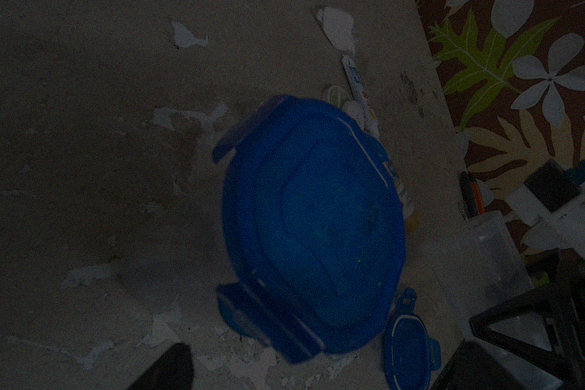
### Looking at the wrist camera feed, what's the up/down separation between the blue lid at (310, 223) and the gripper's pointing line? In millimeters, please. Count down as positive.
-30

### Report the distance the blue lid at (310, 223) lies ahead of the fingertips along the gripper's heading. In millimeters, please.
24

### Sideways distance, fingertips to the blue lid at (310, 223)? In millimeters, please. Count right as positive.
-7

